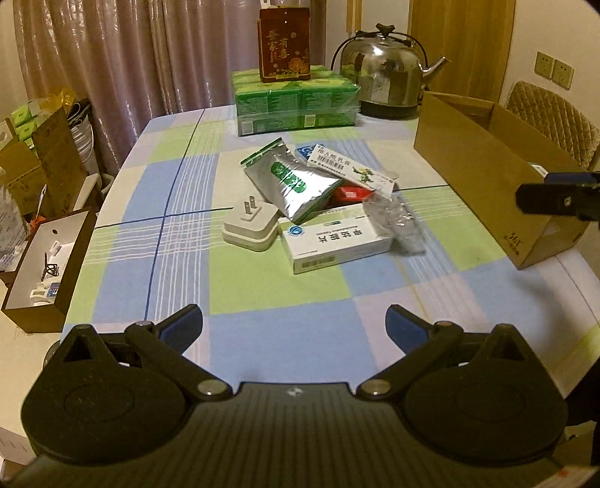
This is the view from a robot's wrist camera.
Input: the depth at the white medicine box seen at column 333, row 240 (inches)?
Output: About 12.1 in
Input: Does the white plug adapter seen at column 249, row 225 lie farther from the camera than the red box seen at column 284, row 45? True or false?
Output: False
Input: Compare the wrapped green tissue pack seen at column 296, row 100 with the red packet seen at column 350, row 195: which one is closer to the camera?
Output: The red packet
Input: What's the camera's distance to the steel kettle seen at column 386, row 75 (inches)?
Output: About 22.6 in
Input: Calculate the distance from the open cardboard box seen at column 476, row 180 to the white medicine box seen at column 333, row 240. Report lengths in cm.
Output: About 25.8 cm
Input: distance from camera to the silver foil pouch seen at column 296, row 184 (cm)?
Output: About 34.8 cm
